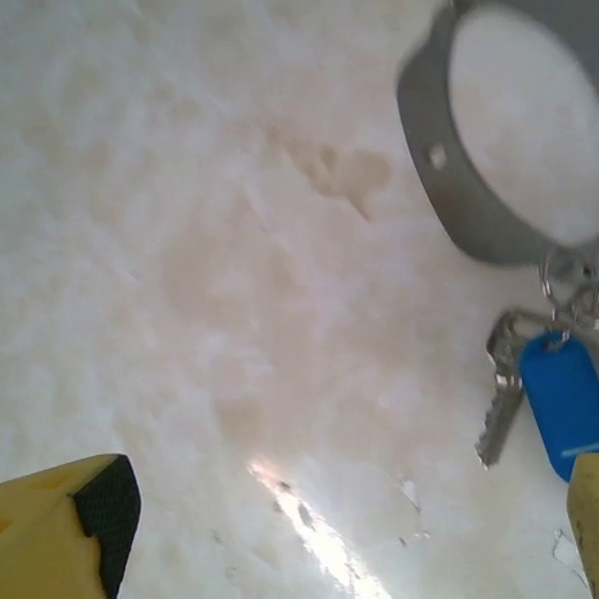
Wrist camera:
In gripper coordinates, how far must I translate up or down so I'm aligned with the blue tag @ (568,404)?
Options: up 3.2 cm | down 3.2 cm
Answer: down 3.2 cm
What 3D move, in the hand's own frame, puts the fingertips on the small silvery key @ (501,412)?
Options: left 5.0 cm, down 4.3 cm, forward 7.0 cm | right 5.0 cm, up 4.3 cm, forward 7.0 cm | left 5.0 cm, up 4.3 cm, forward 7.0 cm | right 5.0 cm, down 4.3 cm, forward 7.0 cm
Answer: right 5.0 cm, down 4.3 cm, forward 7.0 cm
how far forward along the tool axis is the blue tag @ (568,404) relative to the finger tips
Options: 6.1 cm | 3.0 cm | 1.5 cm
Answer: 6.1 cm
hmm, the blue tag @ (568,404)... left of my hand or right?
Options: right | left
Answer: right
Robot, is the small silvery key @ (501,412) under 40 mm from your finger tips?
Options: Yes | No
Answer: No
